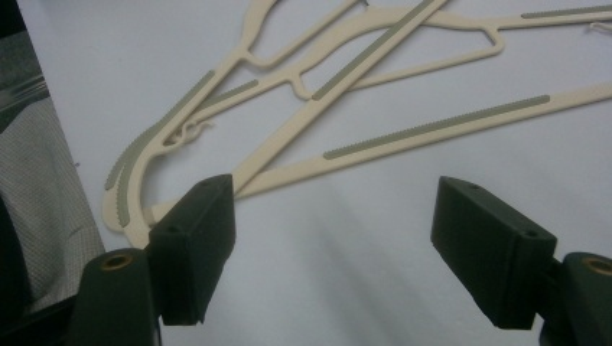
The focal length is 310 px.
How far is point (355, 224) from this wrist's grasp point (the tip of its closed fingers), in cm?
6.9

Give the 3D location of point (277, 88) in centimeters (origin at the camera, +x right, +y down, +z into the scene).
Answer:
(-2.0, -6.0, 22.3)

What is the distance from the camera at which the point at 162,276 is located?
0.221ft

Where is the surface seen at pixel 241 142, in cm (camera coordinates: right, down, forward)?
(-4.2, -2.0, 20.5)

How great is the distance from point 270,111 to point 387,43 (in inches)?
4.04

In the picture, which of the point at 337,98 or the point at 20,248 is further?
the point at 20,248

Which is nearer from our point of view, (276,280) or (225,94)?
(276,280)

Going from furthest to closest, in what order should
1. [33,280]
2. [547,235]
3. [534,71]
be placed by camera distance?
[33,280]
[534,71]
[547,235]

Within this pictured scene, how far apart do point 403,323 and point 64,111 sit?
0.264 meters

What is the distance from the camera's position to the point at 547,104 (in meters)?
0.200

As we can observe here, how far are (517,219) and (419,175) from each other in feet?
0.379

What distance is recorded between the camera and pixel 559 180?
0.583ft

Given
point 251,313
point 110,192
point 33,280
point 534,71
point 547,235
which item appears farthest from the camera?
point 33,280

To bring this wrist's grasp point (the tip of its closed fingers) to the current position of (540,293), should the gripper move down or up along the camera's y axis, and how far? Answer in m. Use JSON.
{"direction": "down", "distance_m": 0.020}

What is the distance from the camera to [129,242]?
177 mm

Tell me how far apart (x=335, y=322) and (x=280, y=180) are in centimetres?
8.2

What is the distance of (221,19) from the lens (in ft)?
0.855

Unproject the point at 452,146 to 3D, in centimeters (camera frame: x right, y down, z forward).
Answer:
(9.1, -1.6, 19.3)

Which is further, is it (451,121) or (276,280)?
(451,121)

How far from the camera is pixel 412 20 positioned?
24.2cm

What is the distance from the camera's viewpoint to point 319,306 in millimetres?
157

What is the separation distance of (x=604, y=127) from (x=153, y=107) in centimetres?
29.3

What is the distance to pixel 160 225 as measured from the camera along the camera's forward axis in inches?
2.75

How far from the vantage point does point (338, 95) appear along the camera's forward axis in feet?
0.702

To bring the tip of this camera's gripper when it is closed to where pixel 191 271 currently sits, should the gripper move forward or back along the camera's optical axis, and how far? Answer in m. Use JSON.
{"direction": "back", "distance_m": 0.045}

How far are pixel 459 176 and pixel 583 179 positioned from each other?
0.068m

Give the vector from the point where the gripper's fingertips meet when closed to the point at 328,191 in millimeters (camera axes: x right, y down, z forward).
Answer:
(5, 4, 73)
